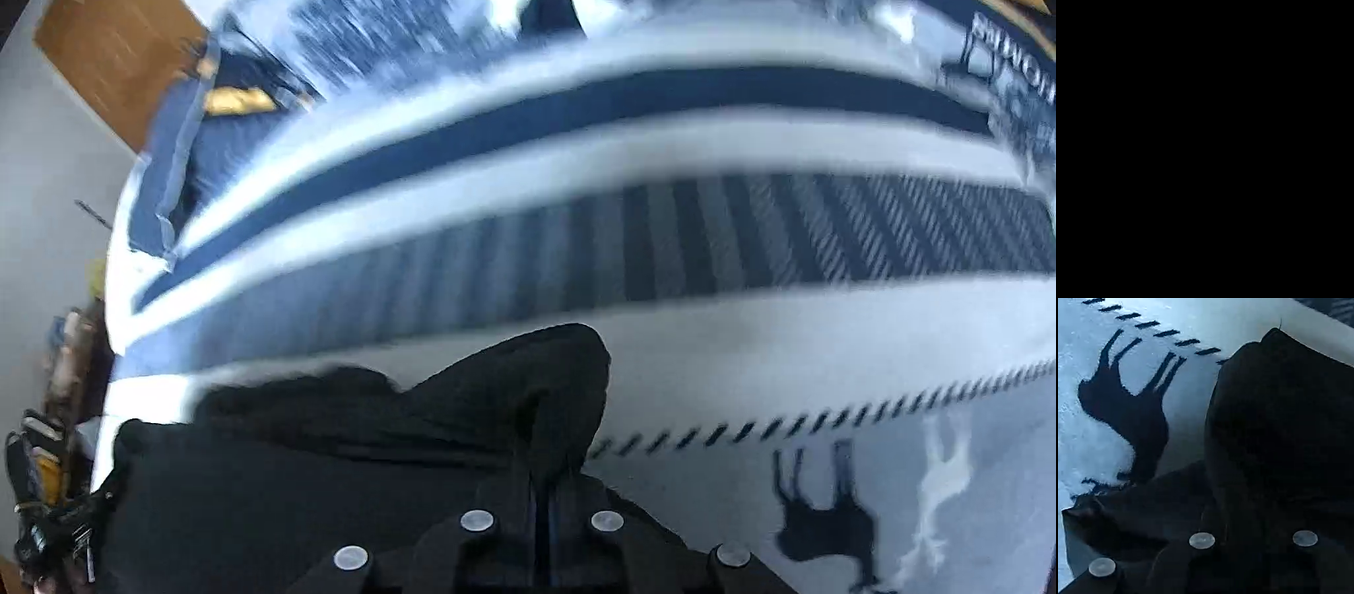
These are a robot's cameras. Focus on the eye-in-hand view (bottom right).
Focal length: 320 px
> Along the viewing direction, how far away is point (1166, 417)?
16.6 centimetres
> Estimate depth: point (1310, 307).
20.6 centimetres
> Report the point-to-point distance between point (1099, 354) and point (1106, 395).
2.6 centimetres
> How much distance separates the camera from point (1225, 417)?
14.9 centimetres
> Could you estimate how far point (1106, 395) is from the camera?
16.2 centimetres
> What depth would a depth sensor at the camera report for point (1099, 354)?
16.7 centimetres
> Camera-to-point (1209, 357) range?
18.0 centimetres
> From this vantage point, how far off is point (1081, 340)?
16.7 centimetres
